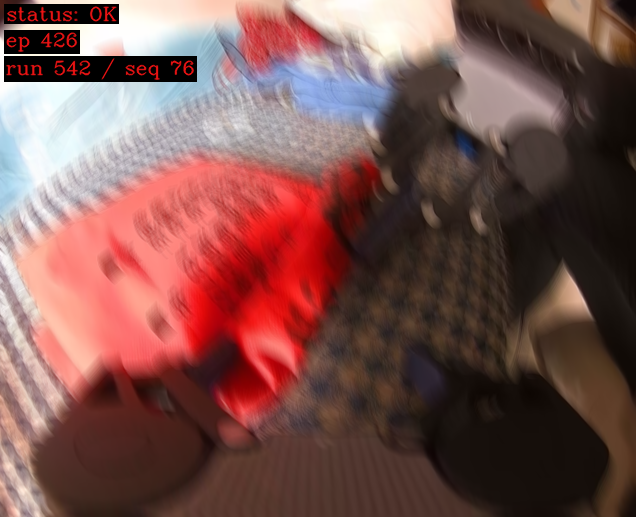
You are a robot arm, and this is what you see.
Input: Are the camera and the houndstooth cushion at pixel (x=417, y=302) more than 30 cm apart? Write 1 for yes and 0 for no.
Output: 0
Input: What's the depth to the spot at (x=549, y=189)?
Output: About 11.9 cm.
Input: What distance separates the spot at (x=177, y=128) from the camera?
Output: About 35.7 cm.
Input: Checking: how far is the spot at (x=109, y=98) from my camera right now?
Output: About 29.4 cm.
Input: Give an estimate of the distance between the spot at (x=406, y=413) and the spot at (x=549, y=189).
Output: About 14.1 cm.
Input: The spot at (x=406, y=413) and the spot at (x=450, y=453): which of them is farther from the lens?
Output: The spot at (x=406, y=413).
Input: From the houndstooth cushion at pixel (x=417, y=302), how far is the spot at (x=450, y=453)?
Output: About 14.3 cm.
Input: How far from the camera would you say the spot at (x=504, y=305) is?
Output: About 20.0 cm.
